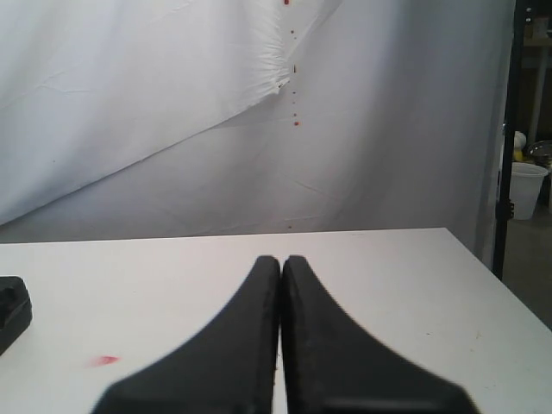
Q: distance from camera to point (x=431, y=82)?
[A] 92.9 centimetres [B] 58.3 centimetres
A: A
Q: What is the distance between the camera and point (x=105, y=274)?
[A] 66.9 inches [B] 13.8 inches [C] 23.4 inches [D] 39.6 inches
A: C
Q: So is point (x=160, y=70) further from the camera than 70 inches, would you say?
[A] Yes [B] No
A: B
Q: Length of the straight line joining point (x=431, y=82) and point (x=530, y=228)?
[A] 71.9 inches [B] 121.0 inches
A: A
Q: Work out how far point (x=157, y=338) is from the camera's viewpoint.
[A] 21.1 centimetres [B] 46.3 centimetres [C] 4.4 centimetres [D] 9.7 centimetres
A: B
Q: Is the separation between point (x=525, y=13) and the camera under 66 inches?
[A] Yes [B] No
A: A
